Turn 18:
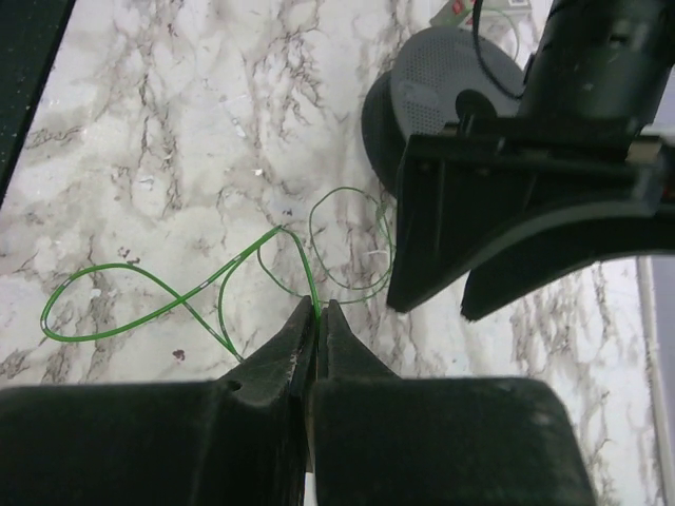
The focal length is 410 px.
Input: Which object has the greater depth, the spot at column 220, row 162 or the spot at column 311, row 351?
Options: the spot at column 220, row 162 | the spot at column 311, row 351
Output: the spot at column 220, row 162
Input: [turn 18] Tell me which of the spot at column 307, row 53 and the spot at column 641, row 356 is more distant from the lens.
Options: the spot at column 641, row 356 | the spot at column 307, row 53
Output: the spot at column 641, row 356
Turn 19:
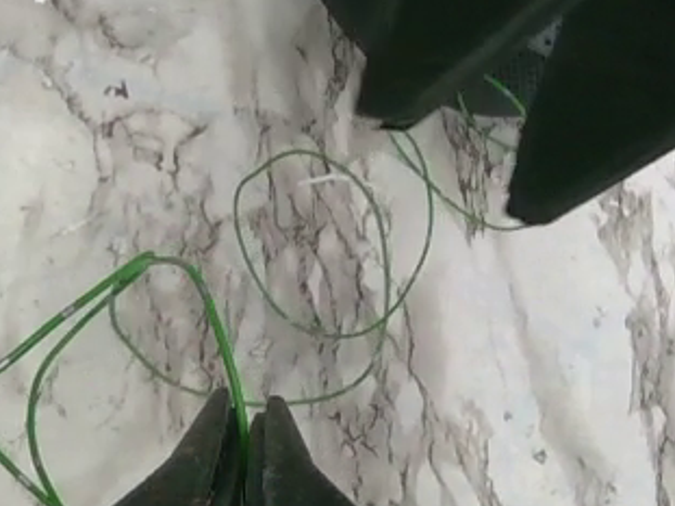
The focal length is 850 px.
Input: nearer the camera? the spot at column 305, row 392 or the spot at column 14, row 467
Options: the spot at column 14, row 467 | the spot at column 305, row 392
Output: the spot at column 14, row 467
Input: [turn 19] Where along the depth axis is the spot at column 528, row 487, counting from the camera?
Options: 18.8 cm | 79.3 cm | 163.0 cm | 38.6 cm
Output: 38.6 cm
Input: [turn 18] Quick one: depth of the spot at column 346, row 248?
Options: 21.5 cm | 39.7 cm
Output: 39.7 cm
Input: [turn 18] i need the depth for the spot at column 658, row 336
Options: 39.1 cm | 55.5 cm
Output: 55.5 cm
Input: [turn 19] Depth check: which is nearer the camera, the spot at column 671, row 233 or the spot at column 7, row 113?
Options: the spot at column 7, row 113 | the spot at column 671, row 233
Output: the spot at column 7, row 113
